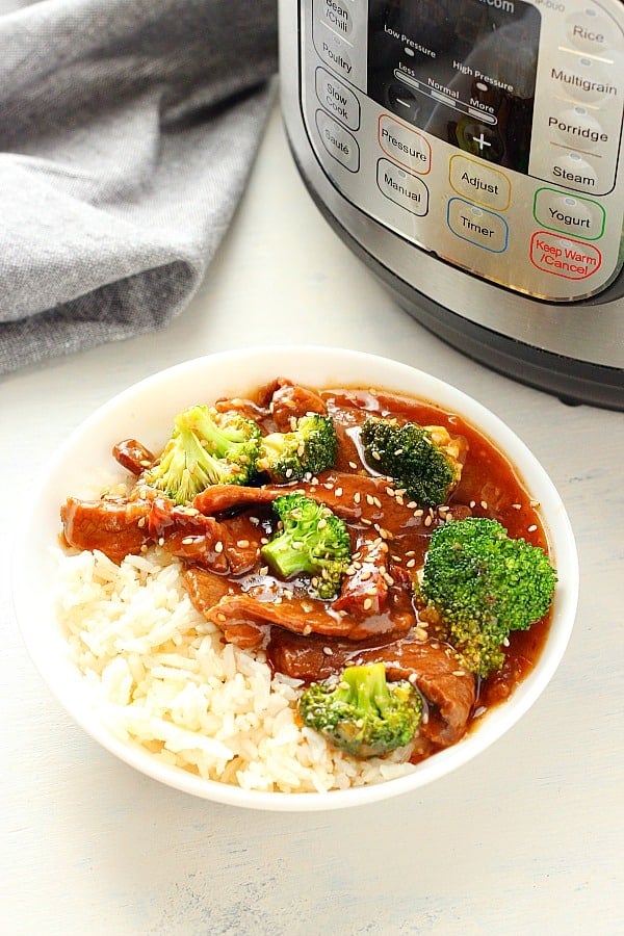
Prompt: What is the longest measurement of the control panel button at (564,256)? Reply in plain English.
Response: I make the control panel button at (564,256) about 0.9 in.

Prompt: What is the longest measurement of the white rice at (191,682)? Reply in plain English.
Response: I make the white rice at (191,682) about 4.0 in.

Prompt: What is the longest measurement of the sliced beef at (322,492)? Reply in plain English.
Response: I make the sliced beef at (322,492) about 2.6 in.

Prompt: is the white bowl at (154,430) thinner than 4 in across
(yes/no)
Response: no

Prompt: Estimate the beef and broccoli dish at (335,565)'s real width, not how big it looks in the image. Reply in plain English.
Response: Close to 5.8 in.

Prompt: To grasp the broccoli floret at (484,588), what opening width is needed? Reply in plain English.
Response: Close to 1.6 in.

